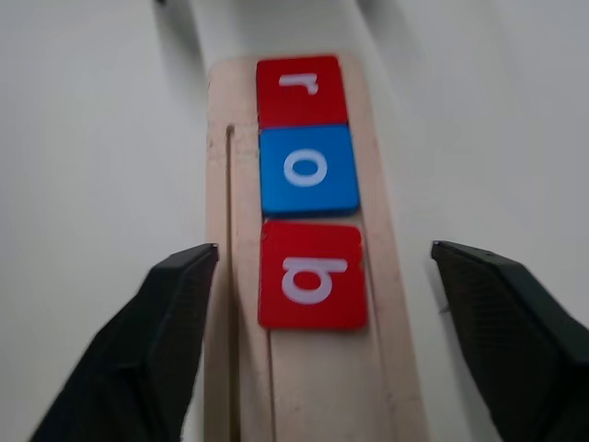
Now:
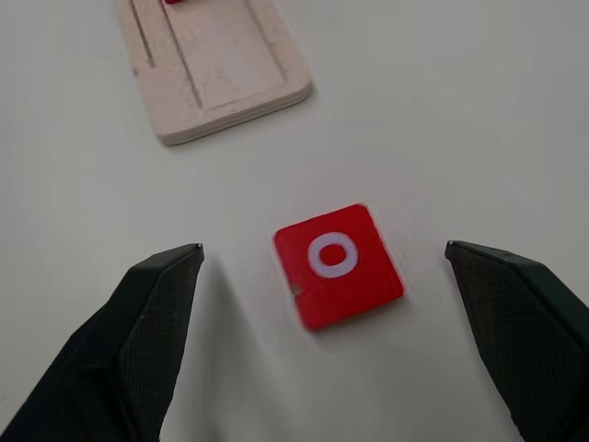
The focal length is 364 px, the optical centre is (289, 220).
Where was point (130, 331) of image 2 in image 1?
on the gripper
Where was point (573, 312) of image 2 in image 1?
on the gripper
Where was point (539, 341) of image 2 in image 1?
on the gripper
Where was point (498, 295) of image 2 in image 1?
on the gripper
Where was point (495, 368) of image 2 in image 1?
on the gripper
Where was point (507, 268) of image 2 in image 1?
on the gripper
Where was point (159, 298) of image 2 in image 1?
on the gripper
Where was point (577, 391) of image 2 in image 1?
on the gripper
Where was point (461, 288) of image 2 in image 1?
on the gripper
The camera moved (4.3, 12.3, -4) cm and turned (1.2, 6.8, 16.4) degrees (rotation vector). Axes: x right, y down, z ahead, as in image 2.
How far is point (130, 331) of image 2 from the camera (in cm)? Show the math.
Match in image 1: it moves with the camera, so can't triangulate
Depth: about 6.0 cm
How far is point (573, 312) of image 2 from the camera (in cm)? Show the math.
Match in image 1: it moves with the camera, so can't triangulate
Depth: about 6.3 cm
